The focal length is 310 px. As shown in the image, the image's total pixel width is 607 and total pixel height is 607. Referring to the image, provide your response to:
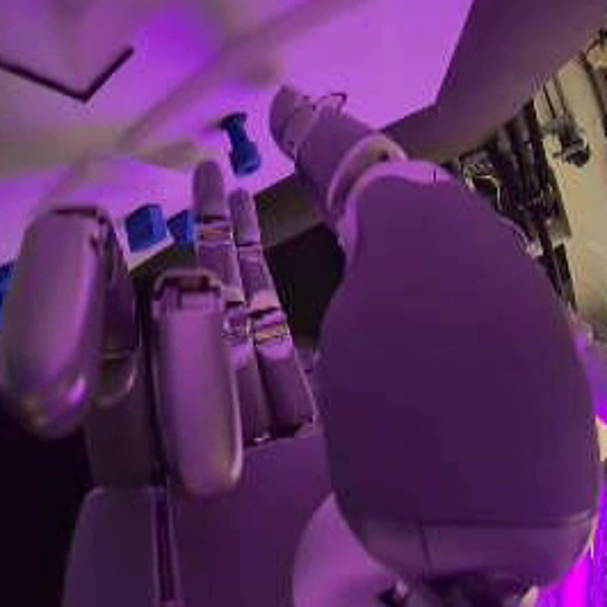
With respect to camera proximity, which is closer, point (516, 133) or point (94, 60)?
point (94, 60)

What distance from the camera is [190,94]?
3.93 inches

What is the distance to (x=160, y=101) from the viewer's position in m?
0.097

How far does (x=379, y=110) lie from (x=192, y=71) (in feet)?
0.460

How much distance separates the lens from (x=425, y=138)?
314 mm

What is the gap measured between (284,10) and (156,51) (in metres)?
0.041

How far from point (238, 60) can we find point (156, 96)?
0.032 metres

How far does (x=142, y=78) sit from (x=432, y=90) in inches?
7.70

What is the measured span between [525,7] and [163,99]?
197 millimetres

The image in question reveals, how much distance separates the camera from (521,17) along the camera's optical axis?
124 mm

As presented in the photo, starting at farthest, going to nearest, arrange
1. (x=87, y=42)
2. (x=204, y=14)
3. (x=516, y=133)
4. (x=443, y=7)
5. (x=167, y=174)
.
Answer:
(x=516, y=133), (x=167, y=174), (x=443, y=7), (x=204, y=14), (x=87, y=42)

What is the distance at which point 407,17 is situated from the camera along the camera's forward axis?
0.102 metres

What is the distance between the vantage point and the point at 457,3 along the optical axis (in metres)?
0.101

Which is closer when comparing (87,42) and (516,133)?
(87,42)

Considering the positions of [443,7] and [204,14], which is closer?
[204,14]

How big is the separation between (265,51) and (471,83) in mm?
203

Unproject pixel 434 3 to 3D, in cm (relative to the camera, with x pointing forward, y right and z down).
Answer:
(9.8, 5.6, -10.2)

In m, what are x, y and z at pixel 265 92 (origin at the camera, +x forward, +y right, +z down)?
(0.117, -0.017, -0.071)

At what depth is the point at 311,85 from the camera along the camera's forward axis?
0.415ft

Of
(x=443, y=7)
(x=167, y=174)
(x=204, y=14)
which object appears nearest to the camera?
(x=204, y=14)

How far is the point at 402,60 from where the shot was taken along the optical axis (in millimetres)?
137

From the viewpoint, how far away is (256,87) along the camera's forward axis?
112 mm

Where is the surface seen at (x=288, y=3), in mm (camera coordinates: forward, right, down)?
(76, -6, -73)
